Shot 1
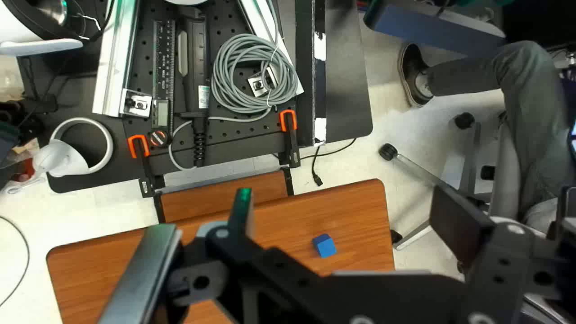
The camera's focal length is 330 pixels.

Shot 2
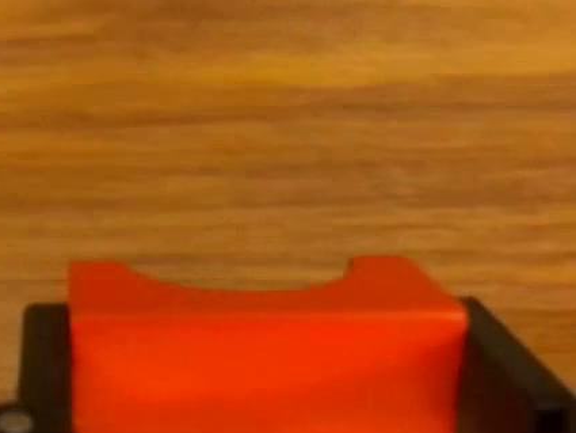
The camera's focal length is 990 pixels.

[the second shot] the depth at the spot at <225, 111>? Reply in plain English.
The spot at <225, 111> lies at roughly 22.0 centimeters from the camera.
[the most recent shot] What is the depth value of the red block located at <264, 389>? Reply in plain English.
Looking through the camera, the red block located at <264, 389> is about 15.4 centimeters away.
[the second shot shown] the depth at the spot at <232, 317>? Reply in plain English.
The z-distance from the camera to the spot at <232, 317> is 15.1 centimeters.
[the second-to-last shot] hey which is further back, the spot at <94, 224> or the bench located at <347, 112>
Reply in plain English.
Of the two, the spot at <94, 224> and the bench located at <347, 112>, the farther is the spot at <94, 224>.
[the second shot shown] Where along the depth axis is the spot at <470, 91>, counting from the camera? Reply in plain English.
The distance between the lens and the spot at <470, 91> is 23.0 centimeters.
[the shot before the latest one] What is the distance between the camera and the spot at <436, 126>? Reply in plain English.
Along the camera's viewing axis, the spot at <436, 126> is 144.3 centimeters out.
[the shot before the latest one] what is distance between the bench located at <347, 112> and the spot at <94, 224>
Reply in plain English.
The actual distance between the bench located at <347, 112> and the spot at <94, 224> is close to 111.2 centimeters.
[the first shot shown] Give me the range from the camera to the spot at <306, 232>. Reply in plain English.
Relative to the camera, the spot at <306, 232> sits at a depth of 61.0 centimeters.
